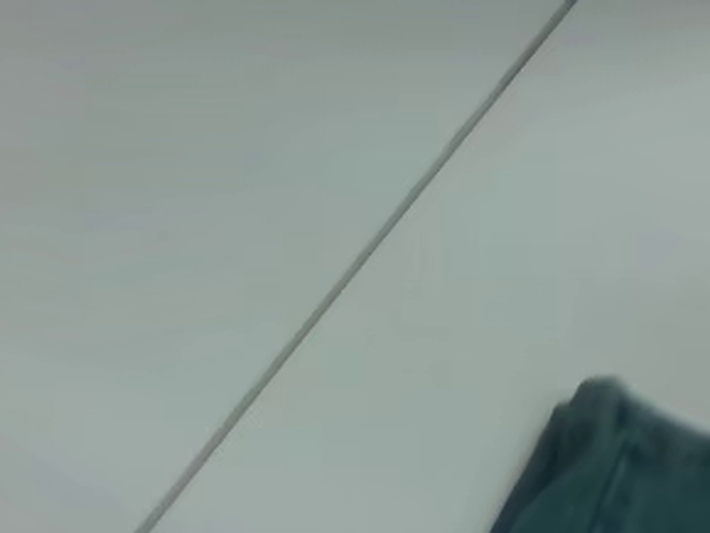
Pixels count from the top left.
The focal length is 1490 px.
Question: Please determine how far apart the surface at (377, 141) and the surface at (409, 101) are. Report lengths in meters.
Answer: 0.039 m

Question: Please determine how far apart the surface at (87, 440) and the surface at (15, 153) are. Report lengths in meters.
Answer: 0.217 m

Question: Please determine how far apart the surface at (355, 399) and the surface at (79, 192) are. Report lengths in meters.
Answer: 0.201 m

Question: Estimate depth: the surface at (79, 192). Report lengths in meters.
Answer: 0.732 m

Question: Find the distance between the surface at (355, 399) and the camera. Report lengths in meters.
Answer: 0.616 m

